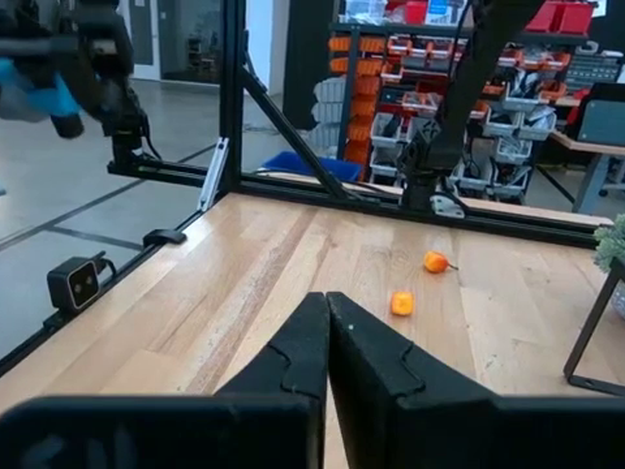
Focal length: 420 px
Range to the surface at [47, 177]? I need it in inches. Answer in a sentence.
The surface at [47, 177] is at a depth of 121.6 inches.
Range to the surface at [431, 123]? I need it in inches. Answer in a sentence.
The surface at [431, 123] is at a depth of 27.9 inches.
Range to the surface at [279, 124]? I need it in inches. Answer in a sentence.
The surface at [279, 124] is at a depth of 30.6 inches.
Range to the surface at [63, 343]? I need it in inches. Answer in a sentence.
The surface at [63, 343] is at a depth of 15.9 inches.
